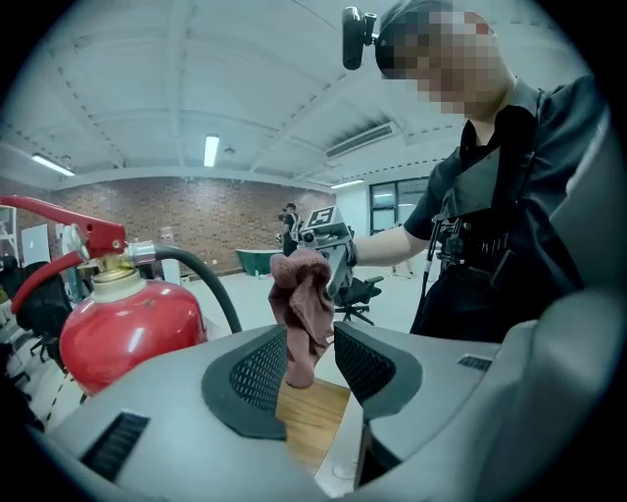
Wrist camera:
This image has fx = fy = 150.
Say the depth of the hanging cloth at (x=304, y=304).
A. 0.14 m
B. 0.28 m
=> A. 0.14 m
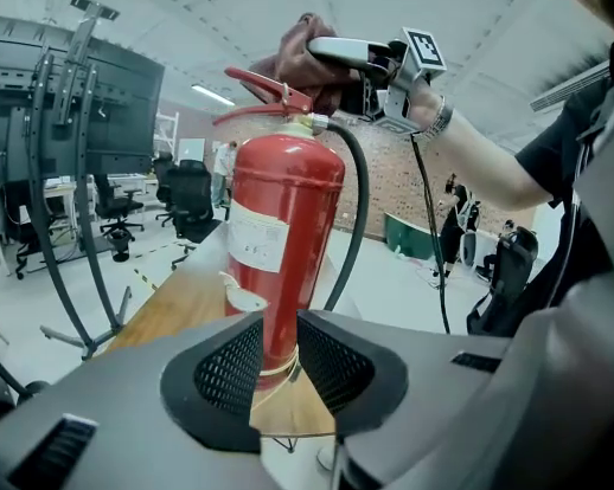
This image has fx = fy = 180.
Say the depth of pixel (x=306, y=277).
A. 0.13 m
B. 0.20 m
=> B. 0.20 m
